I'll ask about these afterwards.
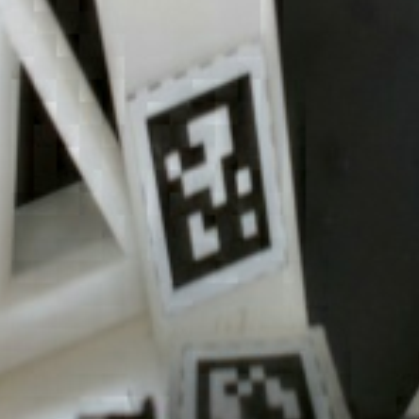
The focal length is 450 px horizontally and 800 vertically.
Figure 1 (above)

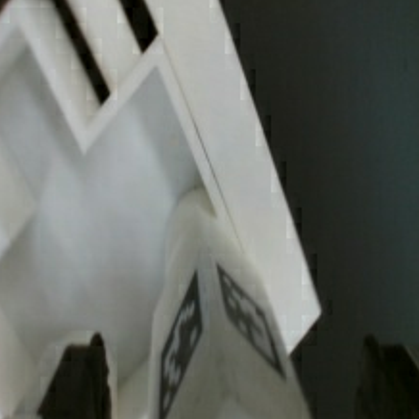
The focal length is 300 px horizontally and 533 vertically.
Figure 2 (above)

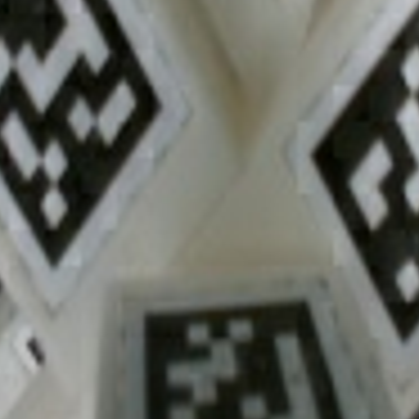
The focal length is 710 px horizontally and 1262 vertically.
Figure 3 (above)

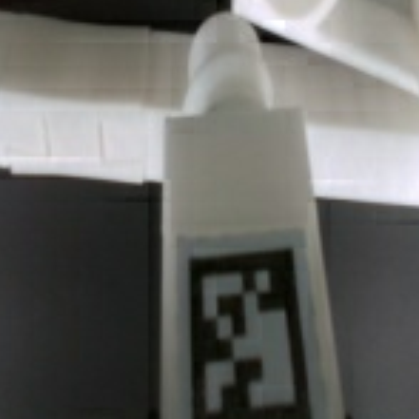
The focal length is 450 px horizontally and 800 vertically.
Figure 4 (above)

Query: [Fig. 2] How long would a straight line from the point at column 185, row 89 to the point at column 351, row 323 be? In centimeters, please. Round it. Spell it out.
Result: twelve centimetres
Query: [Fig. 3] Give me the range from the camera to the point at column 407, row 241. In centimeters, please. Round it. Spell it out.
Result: nine centimetres
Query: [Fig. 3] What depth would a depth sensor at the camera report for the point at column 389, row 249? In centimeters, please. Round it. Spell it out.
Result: ten centimetres
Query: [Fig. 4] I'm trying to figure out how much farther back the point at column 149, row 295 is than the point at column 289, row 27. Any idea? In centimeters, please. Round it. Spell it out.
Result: nine centimetres
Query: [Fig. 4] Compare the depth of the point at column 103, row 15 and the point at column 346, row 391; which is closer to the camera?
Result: the point at column 103, row 15
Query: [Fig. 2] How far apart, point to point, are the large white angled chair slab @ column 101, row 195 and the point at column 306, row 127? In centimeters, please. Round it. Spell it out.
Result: ten centimetres
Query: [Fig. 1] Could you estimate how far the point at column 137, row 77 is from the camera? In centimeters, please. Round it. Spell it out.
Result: nine centimetres
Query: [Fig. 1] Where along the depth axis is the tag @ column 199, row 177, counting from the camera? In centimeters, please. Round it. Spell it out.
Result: nine centimetres
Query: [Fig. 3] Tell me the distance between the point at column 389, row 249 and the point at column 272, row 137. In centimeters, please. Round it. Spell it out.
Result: two centimetres
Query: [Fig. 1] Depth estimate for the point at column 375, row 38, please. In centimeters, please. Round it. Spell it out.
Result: eighteen centimetres
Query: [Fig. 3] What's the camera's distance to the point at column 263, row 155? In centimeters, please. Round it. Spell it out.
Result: nine centimetres
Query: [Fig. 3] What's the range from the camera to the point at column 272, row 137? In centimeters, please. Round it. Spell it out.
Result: nine centimetres
